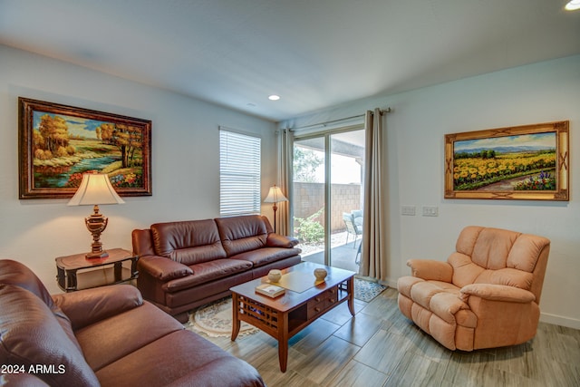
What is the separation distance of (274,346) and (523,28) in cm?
345

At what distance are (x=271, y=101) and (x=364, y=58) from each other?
166 centimetres

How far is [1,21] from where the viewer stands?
2.10 metres

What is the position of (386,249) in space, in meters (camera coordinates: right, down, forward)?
(1.41, 0.82, 3.80)

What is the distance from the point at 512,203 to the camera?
9.60ft

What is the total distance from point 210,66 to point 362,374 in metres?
3.25

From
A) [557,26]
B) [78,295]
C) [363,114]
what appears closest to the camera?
[78,295]

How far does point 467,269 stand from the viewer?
2721 millimetres

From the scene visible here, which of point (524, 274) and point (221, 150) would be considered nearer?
point (524, 274)

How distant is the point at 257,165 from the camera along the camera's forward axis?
4.90 metres

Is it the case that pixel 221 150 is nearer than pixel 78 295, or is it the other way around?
pixel 78 295

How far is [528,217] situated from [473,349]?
1641mm

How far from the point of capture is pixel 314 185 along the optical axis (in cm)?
475

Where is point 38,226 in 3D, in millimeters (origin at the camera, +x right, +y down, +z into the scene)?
(-2539, 329, 2627)

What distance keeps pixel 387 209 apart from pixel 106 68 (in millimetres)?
3946

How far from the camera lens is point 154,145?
138 inches

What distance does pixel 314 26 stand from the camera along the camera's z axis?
2.17 m

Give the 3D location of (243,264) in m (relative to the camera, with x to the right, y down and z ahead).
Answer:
(-0.58, 0.88, 3.22)

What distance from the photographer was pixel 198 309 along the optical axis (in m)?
3.01

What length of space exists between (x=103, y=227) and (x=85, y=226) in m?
0.43

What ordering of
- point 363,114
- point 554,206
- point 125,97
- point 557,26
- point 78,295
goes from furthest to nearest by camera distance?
point 363,114 → point 125,97 → point 554,206 → point 557,26 → point 78,295

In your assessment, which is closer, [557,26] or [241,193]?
[557,26]

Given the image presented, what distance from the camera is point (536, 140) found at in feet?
9.15
